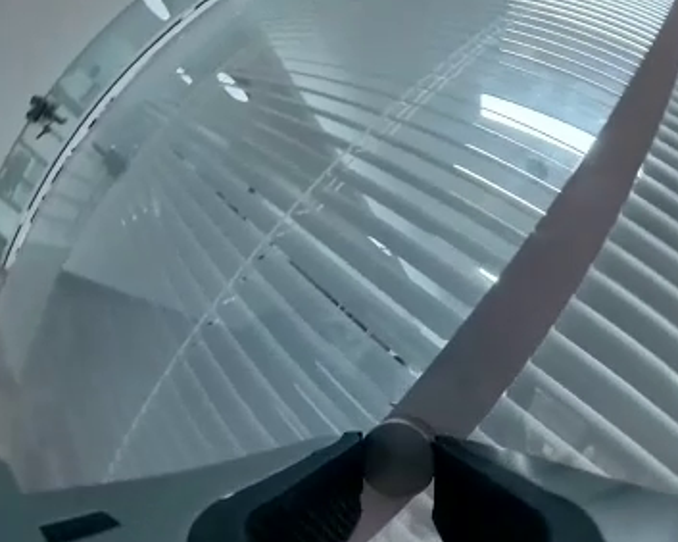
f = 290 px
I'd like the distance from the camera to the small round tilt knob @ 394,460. 3.9 inches
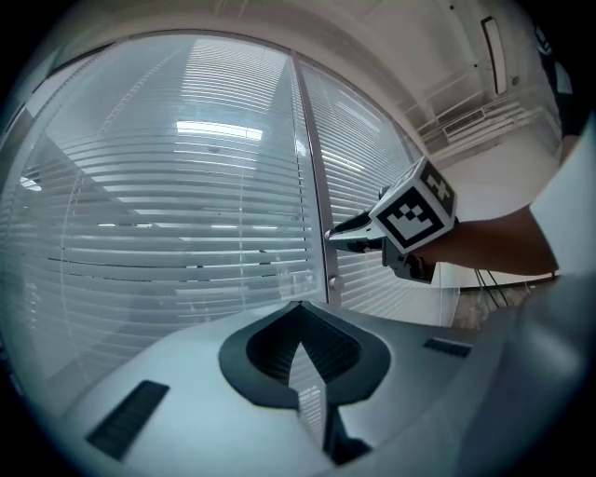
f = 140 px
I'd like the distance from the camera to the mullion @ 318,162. 12.7 inches
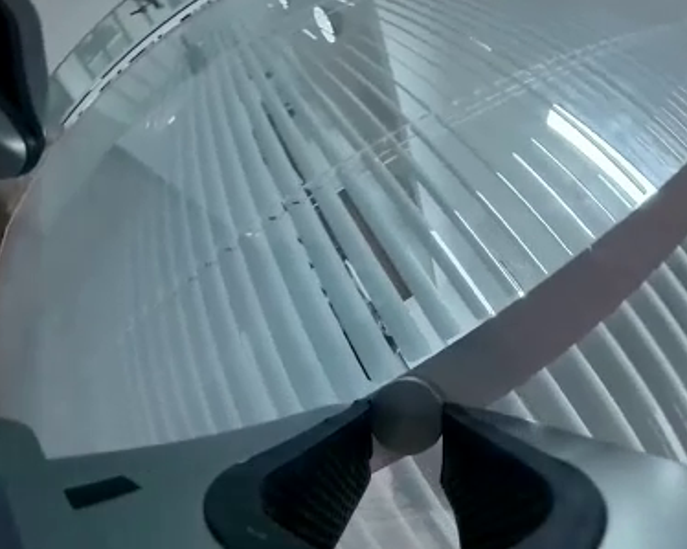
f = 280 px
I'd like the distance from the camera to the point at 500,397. 4.1 inches
